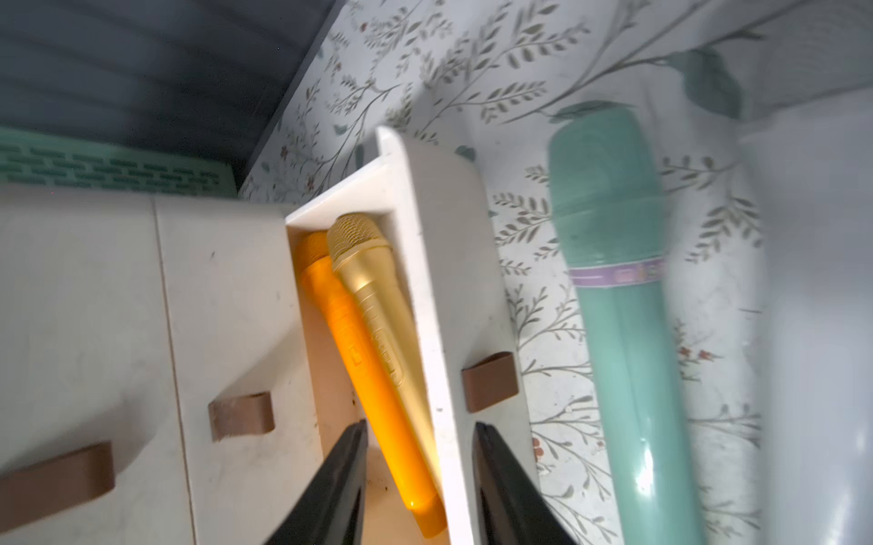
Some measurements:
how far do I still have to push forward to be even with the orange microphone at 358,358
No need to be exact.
127 millimetres

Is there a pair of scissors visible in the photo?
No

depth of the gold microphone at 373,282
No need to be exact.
226 millimetres

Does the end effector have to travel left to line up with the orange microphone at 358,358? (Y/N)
Y

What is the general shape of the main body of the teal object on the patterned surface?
A long cylinder

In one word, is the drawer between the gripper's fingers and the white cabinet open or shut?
Open

